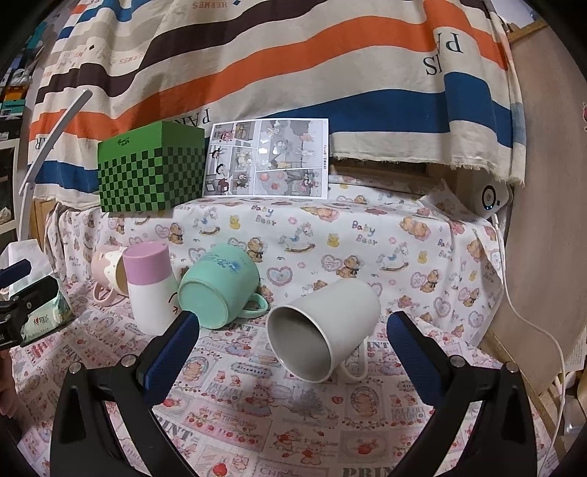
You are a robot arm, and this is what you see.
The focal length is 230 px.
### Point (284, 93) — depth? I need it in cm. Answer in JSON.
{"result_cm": 35.8}

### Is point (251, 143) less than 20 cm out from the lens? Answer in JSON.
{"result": false}

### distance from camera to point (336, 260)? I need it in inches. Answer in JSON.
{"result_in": 11.9}

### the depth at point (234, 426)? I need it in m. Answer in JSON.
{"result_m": 0.141}

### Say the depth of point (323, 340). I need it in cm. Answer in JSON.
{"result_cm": 26.4}

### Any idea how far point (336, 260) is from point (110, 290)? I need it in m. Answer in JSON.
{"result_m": 0.377}

